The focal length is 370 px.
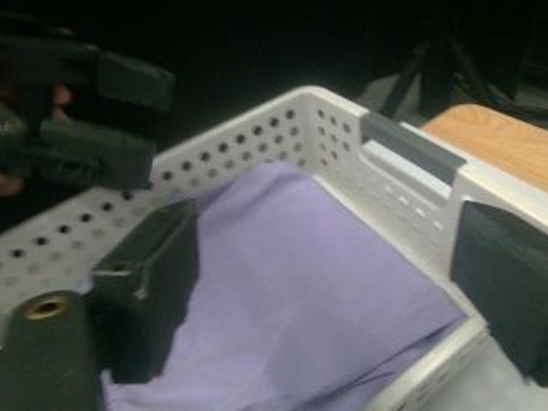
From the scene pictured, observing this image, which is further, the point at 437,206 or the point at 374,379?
the point at 437,206

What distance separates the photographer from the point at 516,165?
0.325 meters

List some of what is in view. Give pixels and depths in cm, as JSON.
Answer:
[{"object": "purple cloth", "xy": [303, 257], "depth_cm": 25.3}]

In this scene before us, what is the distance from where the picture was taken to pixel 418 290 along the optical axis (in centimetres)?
21.8

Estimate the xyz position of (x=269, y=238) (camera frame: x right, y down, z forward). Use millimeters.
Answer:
(-3, 24, 267)

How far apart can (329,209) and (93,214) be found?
0.544ft

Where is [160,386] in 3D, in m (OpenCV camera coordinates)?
(-0.061, 0.097, 0.201)

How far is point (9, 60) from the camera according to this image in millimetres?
178

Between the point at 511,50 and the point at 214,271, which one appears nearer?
the point at 214,271

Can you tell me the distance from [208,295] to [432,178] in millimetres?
175

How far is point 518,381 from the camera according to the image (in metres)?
0.190

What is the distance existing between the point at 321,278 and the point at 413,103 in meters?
1.359

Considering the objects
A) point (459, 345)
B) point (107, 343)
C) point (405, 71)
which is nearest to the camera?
point (107, 343)

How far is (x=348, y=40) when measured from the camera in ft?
3.844

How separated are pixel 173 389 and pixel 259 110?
0.193m

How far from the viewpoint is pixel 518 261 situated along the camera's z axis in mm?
71

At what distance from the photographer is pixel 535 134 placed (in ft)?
1.140

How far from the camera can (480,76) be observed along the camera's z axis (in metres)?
1.176
